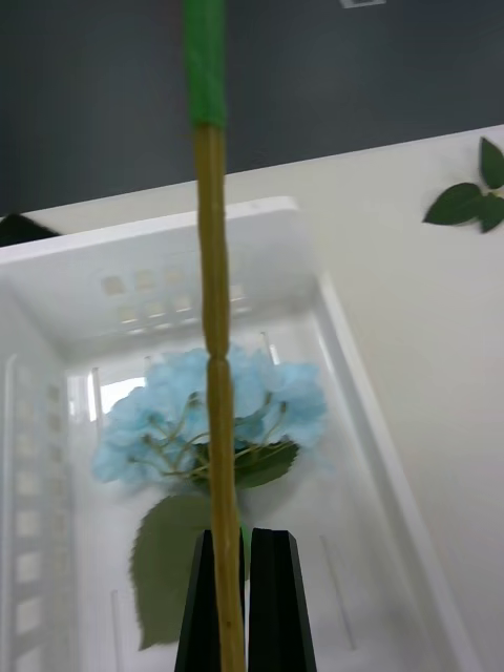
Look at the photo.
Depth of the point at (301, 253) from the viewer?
~354 millimeters
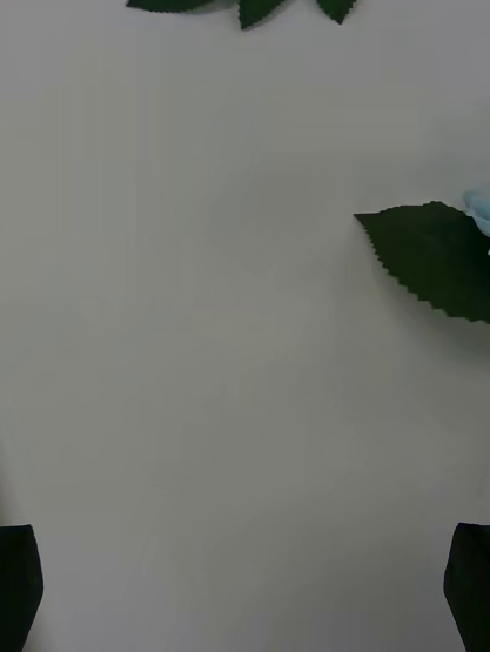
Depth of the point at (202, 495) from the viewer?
~241 millimeters
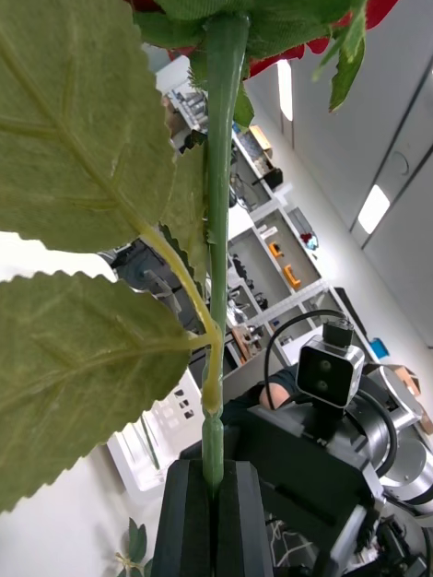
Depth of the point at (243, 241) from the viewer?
~5894 millimeters
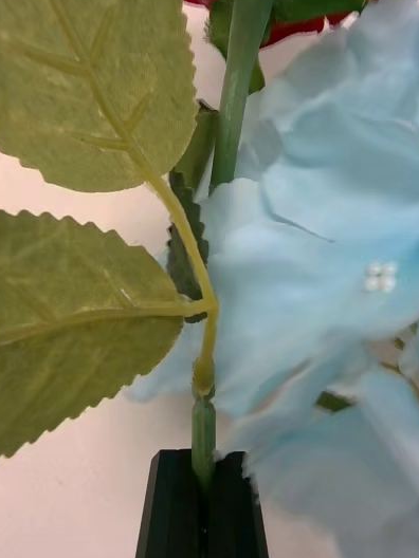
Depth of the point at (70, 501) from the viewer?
~142 millimeters
